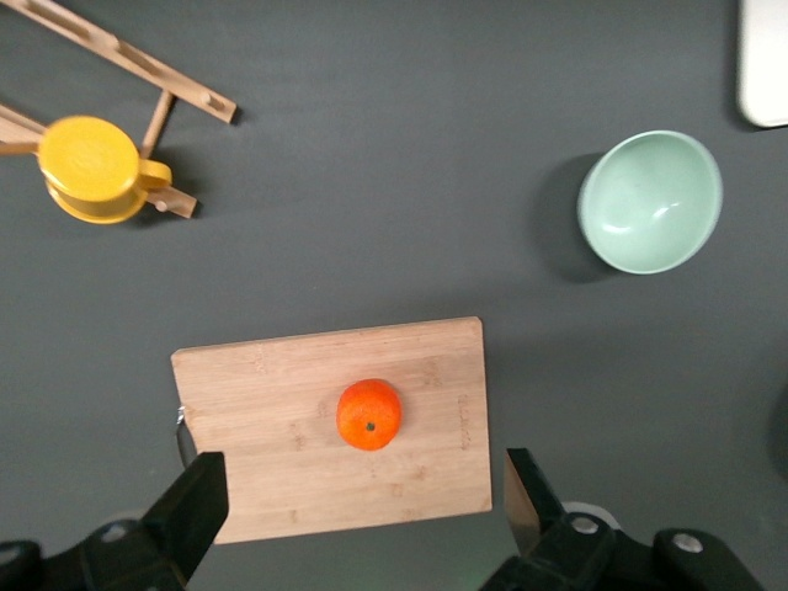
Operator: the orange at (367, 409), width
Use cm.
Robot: It's about 6.4 centimetres across.
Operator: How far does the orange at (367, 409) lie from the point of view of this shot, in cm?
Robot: 46.6 centimetres or so.
